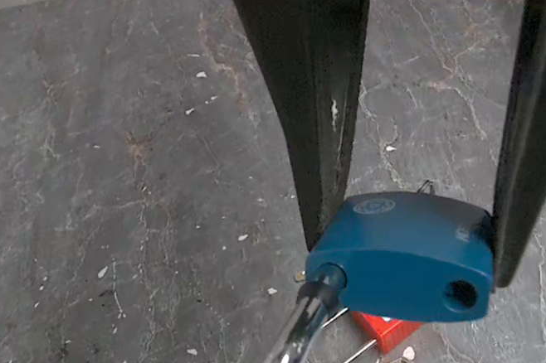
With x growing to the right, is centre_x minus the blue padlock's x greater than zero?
no
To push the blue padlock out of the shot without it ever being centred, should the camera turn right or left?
left
